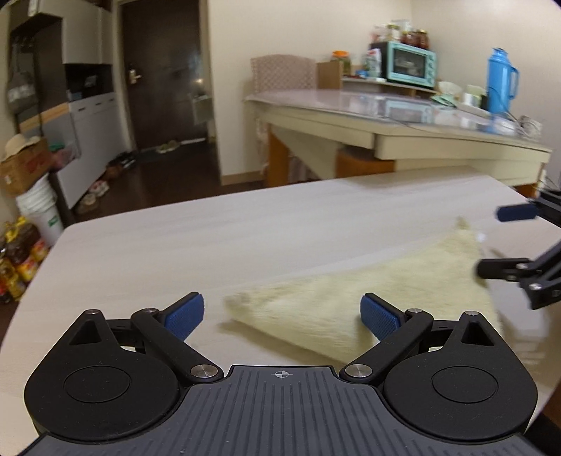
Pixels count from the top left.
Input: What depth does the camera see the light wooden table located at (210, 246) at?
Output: 261 mm
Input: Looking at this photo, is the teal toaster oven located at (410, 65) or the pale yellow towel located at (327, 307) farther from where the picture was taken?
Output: The teal toaster oven
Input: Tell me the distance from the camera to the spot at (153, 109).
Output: 2640 mm
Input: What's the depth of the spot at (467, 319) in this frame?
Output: 76 mm
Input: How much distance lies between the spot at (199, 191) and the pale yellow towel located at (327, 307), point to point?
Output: 1831 mm
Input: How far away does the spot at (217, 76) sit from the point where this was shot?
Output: 1485 mm
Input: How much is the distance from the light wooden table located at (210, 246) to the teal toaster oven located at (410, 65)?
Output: 1930 mm
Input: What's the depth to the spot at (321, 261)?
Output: 237 mm
